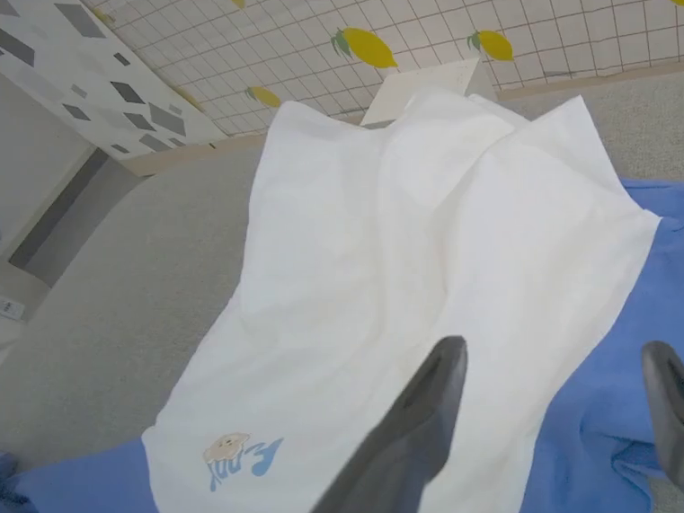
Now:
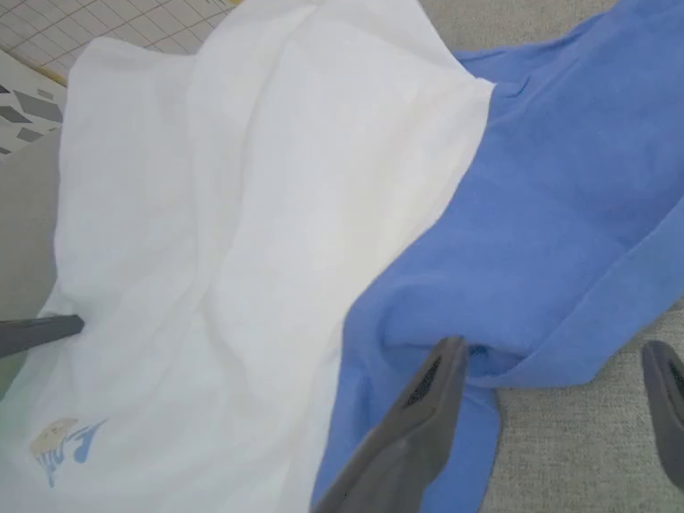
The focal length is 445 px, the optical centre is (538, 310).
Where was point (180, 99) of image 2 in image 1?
[366, 172]
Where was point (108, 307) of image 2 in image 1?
[285, 338]
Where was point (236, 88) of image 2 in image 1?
[423, 175]
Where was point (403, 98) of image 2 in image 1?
[578, 215]
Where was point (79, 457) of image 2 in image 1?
[257, 471]
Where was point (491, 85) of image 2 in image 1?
[657, 218]
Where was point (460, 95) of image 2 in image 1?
[630, 223]
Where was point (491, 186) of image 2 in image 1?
[654, 303]
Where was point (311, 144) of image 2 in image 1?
[500, 242]
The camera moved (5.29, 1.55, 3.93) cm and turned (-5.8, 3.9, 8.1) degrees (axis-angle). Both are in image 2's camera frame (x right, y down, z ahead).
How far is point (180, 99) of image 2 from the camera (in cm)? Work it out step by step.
In image 1: (366, 172)
Lens distortion: too large to triangulate
Depth ≈ 24.8 cm
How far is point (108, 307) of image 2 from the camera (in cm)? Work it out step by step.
In image 1: (285, 338)
Lens distortion: too large to triangulate
Depth ≈ 22.8 cm
